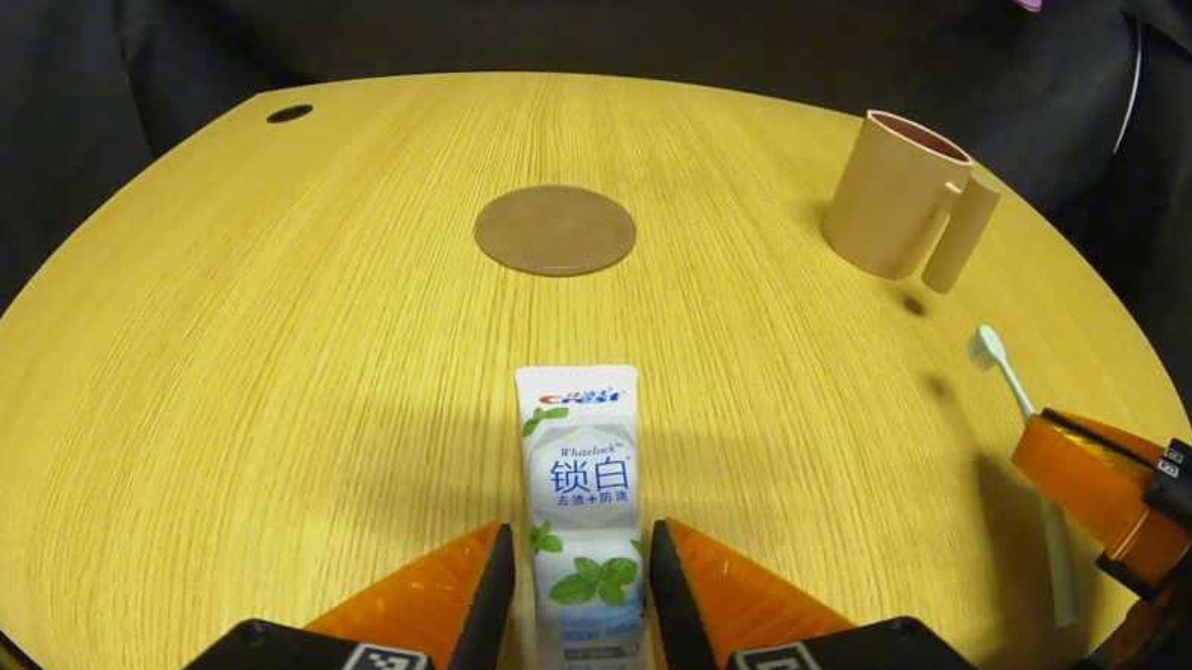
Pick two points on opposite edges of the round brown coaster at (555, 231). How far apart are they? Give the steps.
Actual span ≈ 9.0 cm
Edge pixels: (474, 231), (636, 231)
Apparent span = 636 - 474 = 162 px
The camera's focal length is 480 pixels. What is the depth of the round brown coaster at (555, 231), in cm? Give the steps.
Distance from the camera = focal length * actual span / apparent span = 480 * 9.0 / 162 = 26.7 cm
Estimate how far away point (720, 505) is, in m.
0.155
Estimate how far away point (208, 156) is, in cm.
33.1
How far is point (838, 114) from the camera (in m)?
0.524
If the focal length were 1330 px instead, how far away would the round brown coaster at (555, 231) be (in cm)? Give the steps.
Distance from the camera = focal length * actual span / apparent span = 1330 * 9.0 / 162 = 73.9 cm
